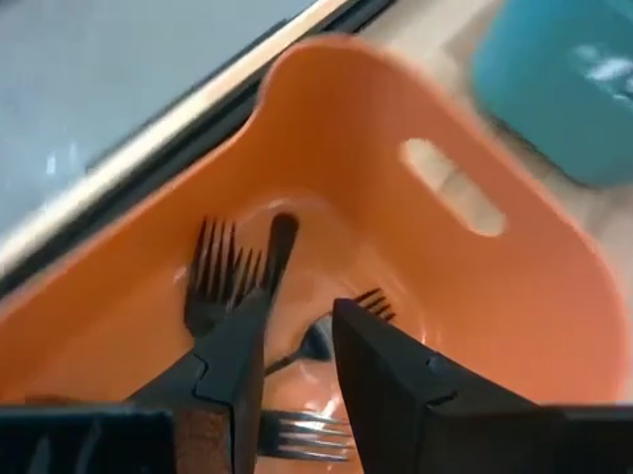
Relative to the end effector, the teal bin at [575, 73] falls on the right.
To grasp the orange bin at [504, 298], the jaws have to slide right.
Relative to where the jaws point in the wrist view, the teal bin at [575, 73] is 0.06 m up.
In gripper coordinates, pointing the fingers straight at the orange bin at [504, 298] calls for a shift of 0.11 m right and 0.04 m down.
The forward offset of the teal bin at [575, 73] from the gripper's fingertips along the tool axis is 0.17 m.
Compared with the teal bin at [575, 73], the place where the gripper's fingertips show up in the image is lower.
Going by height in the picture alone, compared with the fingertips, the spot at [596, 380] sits lower.
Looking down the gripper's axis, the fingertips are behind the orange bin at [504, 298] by 0.09 m.
